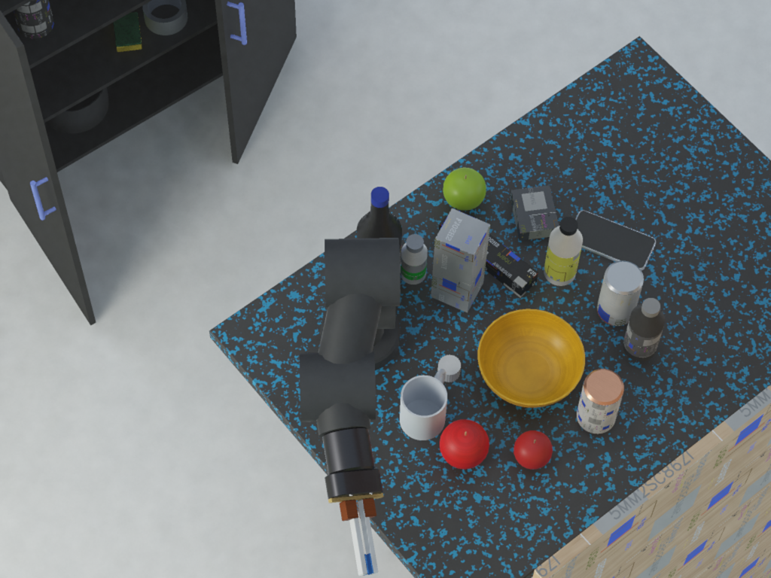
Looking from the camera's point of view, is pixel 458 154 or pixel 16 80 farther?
pixel 458 154

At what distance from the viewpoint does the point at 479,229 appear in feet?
10.387

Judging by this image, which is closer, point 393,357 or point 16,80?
point 393,357

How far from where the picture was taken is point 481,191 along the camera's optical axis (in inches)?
132.93

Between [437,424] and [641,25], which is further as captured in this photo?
[641,25]

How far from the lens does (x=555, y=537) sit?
3.127 m

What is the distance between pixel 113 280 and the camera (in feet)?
14.142

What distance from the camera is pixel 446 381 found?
10.688 ft

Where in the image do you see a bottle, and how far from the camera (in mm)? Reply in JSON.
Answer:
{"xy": [563, 253], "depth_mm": 3249}

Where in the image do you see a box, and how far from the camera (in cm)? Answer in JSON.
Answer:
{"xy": [459, 260], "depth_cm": 317.8}

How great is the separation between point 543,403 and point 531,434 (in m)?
0.060

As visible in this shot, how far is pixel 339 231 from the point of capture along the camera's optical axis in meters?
4.379

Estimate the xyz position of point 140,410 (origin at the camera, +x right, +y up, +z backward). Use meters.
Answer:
(-0.533, -0.264, -4.158)

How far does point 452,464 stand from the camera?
10.332 ft

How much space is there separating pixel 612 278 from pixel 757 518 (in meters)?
0.485

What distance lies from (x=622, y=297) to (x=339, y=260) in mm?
593

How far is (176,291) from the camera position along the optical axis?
4.299m

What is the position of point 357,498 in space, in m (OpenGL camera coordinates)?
(-0.042, -0.313, -2.851)

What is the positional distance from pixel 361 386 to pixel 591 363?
22.94 inches
